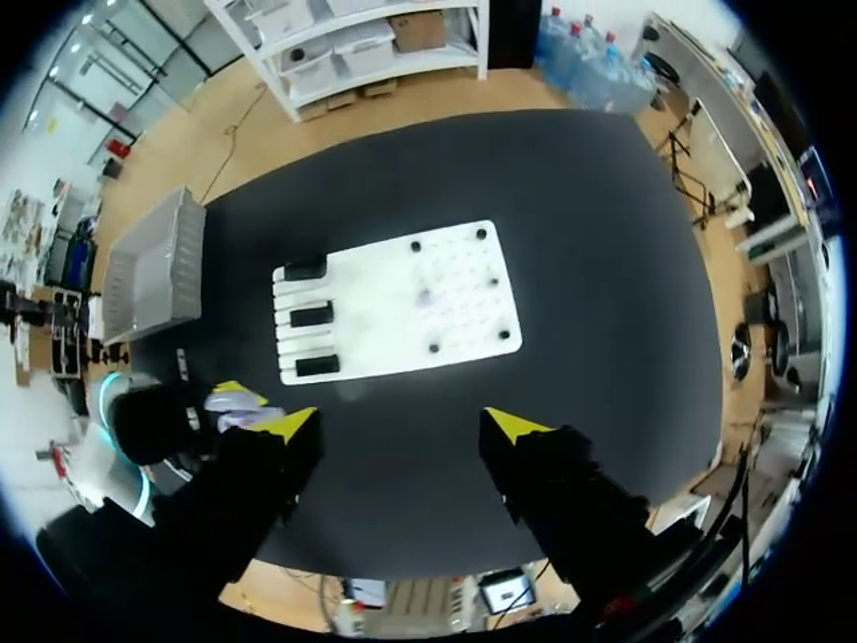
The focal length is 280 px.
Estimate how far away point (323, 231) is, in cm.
36.1
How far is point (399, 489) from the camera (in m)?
0.30
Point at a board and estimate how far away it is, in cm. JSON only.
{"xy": [401, 300], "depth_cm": 32.8}
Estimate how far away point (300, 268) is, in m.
0.33
